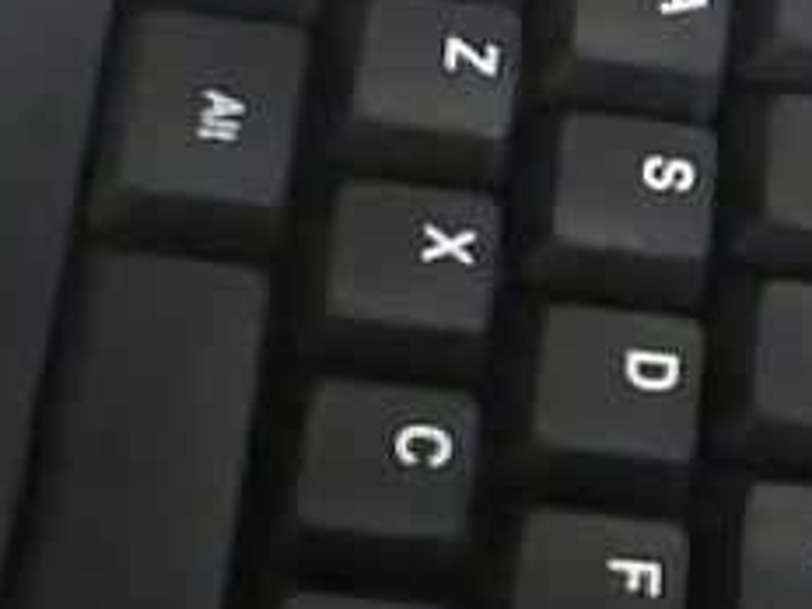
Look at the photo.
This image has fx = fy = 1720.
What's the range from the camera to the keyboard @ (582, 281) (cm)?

roughly 15.3 cm

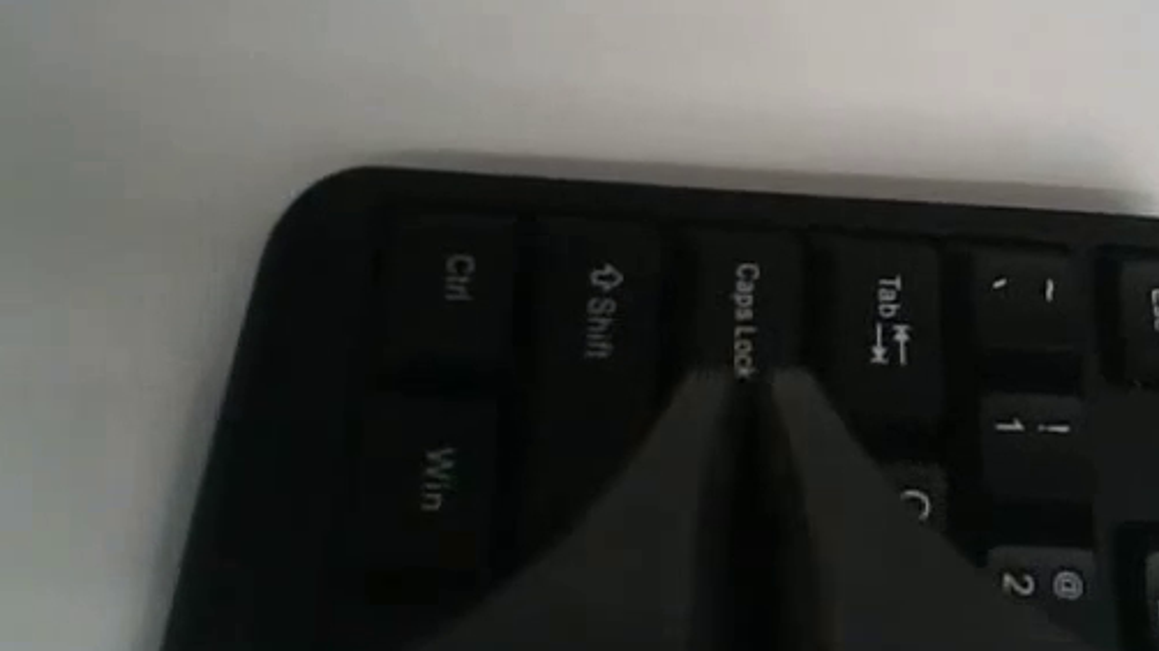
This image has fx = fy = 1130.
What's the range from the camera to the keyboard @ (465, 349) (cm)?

roughly 14.3 cm

